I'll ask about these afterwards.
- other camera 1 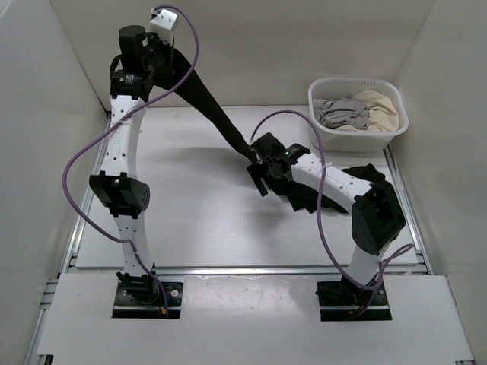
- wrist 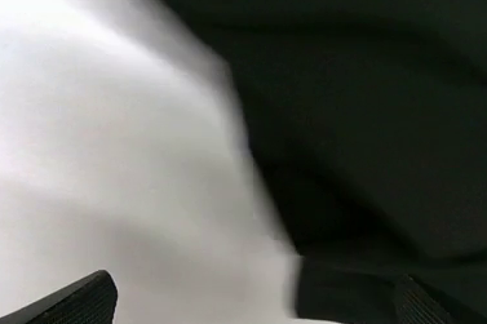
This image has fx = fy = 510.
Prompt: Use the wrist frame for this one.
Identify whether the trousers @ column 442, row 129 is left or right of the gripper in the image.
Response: right

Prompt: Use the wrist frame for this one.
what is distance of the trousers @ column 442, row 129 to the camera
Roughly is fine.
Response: 22 centimetres

